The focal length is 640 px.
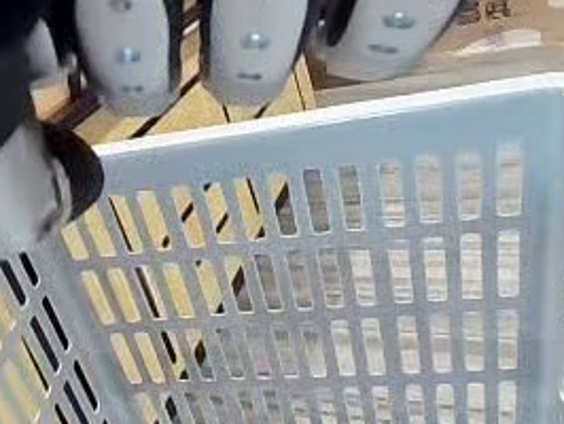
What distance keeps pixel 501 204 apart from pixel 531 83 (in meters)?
0.059

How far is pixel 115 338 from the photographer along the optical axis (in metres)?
0.371

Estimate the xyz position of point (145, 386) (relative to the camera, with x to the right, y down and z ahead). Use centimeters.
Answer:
(-7.9, 10.0, 37.5)

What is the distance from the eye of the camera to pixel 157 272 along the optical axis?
0.330 metres

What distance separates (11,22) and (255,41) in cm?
3.7

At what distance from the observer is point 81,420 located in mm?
335

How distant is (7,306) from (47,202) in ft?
0.718

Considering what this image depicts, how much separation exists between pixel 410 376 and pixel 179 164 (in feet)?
0.512

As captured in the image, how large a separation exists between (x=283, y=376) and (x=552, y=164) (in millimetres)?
167

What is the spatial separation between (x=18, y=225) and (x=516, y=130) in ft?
0.769

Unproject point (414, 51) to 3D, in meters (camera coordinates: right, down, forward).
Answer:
(0.019, -0.024, 0.099)

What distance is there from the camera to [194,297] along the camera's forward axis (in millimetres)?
337

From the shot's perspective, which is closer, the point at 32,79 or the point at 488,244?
the point at 32,79

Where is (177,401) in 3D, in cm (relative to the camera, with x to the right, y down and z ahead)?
(-6.0, 10.6, 37.6)

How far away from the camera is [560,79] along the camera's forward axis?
0.275m

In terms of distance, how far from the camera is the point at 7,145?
3.02 inches

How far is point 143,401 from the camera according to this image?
0.383 metres

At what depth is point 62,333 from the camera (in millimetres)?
340

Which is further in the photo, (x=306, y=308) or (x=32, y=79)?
(x=306, y=308)

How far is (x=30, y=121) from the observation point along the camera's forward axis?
3.19 inches

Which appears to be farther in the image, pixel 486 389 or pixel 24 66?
pixel 486 389
